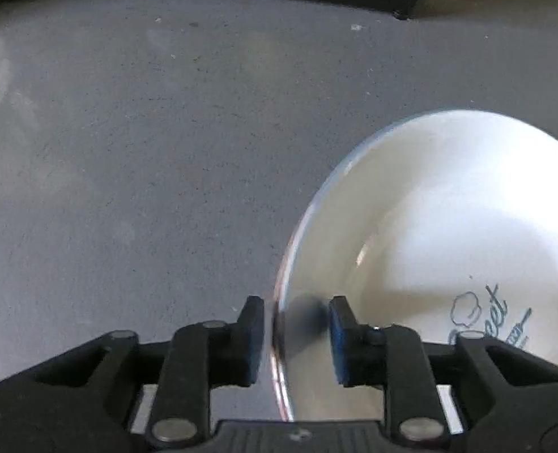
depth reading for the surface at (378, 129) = 230 mm
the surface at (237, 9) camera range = 241 mm
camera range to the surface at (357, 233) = 176 mm
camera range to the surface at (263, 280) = 198 mm
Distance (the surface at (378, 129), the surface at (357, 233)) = 83 mm
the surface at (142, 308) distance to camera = 187 mm
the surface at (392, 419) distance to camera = 63 mm
